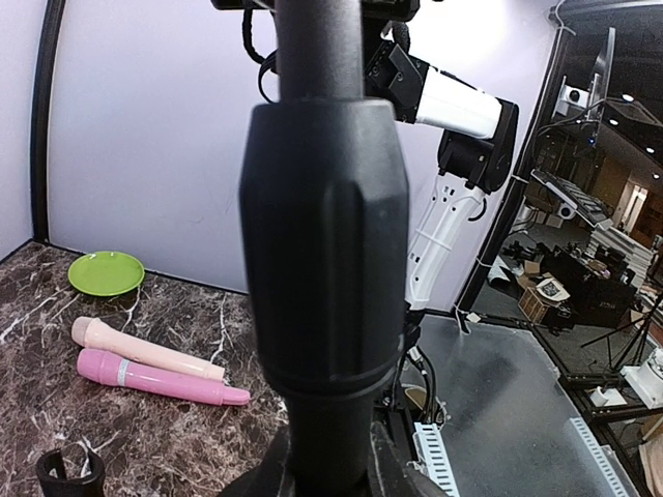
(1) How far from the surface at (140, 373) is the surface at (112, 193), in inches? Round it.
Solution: 17 in
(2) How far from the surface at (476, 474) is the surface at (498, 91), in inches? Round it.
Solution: 26 in
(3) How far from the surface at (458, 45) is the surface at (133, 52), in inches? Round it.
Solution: 24 in
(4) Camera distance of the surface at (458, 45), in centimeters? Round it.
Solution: 55 cm
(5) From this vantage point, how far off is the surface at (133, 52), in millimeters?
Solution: 533 mm
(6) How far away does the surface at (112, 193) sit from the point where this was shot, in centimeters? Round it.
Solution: 65 cm
